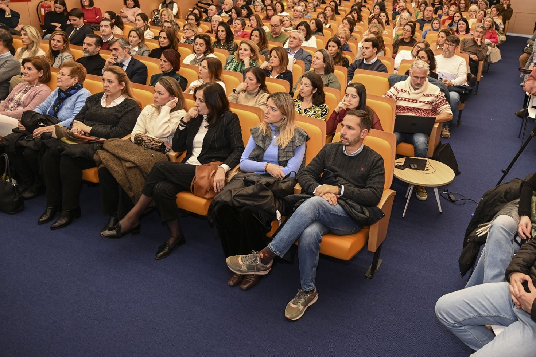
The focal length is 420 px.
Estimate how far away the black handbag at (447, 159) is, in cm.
376.8
